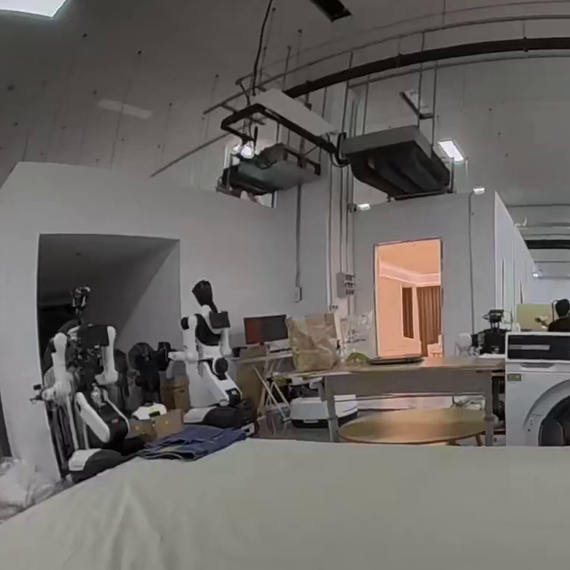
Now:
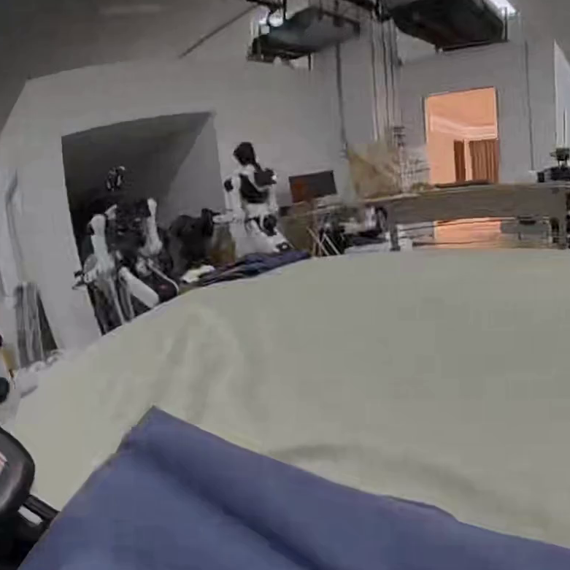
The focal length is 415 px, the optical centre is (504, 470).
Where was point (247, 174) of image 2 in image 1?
[204, 314]
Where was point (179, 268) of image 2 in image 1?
[133, 398]
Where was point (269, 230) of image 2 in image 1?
[220, 374]
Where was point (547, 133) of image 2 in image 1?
[487, 285]
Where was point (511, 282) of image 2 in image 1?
[411, 521]
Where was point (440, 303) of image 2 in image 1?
[340, 560]
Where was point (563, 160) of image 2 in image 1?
[495, 322]
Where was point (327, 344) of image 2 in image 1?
out of view
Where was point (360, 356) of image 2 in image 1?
out of view
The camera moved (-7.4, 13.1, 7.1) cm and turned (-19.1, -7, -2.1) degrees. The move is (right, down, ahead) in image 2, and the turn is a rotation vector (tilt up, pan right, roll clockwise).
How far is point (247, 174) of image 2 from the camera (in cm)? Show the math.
Same point in image 1: (204, 314)
Lens distortion: too large to triangulate
Depth by eye: about 253.8 cm
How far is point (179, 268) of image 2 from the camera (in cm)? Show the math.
Same point in image 1: (133, 398)
Lens distortion: too large to triangulate
Depth by eye: about 328.4 cm
